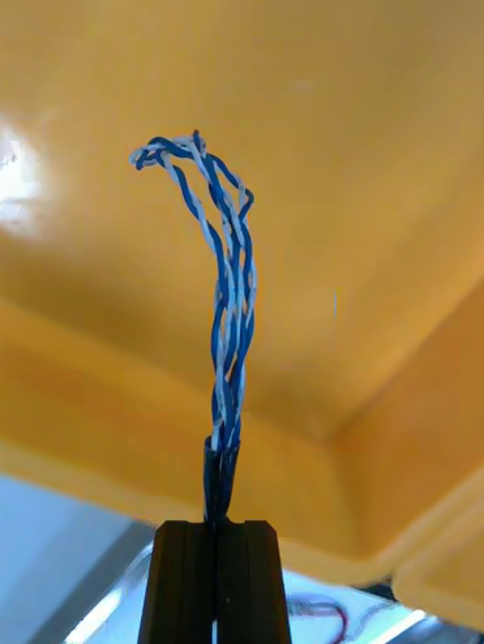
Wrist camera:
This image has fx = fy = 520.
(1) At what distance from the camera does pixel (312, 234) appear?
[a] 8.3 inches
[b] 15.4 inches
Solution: a
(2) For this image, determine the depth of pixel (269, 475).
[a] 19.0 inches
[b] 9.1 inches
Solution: b
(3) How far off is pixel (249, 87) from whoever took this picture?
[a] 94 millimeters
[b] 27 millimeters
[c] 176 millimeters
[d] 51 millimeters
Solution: c
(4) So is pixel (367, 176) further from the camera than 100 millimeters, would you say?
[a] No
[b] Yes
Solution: b
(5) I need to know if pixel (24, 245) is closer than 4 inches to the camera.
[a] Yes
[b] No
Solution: b
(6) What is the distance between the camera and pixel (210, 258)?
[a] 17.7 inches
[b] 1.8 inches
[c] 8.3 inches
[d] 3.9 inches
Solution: c
